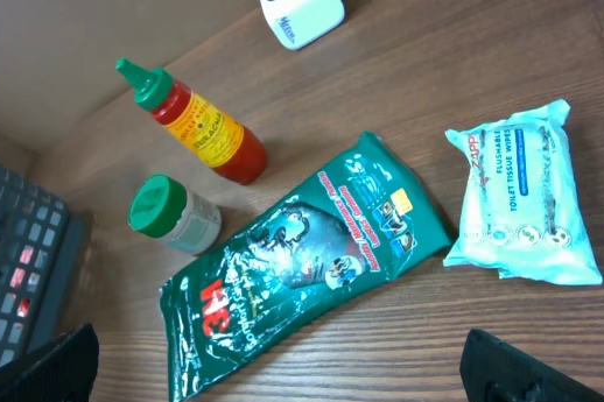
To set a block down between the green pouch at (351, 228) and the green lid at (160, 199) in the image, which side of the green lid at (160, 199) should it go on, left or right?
Right.
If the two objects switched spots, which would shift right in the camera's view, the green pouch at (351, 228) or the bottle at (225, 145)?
The bottle.
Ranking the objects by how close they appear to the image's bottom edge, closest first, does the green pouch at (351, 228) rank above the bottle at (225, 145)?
Yes.
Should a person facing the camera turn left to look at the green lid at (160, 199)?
No.
